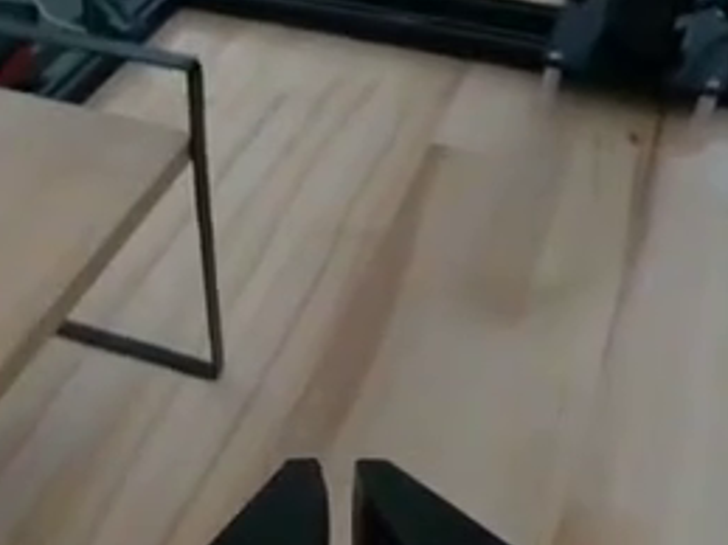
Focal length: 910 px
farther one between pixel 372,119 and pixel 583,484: pixel 372,119
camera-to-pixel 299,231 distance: 22.1 in
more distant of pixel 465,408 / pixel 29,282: pixel 465,408
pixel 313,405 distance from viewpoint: 18.1 in
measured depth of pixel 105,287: 20.3 in
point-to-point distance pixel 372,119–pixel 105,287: 9.5 in
